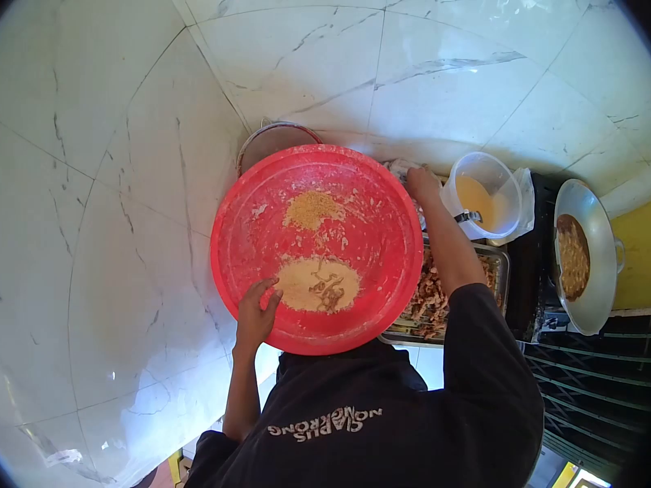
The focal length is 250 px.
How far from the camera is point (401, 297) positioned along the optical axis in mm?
473

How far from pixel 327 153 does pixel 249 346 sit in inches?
16.69

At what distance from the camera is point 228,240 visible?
0.541m

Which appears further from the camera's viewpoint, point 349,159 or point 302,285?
point 302,285

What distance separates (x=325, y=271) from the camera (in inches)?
24.84

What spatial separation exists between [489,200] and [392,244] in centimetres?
30.9

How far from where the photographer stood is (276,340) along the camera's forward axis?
473 millimetres

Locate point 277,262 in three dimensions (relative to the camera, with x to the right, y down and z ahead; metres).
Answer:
(-0.125, 0.048, 0.651)

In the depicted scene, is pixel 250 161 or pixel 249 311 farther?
pixel 250 161

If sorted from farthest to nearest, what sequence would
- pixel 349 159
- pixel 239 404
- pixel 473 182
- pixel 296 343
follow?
1. pixel 473 182
2. pixel 349 159
3. pixel 296 343
4. pixel 239 404

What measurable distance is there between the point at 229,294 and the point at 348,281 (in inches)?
11.51

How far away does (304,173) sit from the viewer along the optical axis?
0.600m

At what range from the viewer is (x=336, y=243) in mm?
648

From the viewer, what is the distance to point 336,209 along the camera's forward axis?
0.665 m

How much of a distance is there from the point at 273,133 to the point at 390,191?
0.333 meters

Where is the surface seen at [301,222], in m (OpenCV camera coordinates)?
(-0.063, -0.057, 0.661)

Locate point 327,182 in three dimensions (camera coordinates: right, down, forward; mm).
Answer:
(7, -158, 631)

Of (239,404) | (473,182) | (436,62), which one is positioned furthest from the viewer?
(473,182)

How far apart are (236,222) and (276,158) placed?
0.175 meters

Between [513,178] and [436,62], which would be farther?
[513,178]

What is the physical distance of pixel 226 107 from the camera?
45.4cm

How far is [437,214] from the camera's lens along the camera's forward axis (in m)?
0.417

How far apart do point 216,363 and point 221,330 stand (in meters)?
0.093
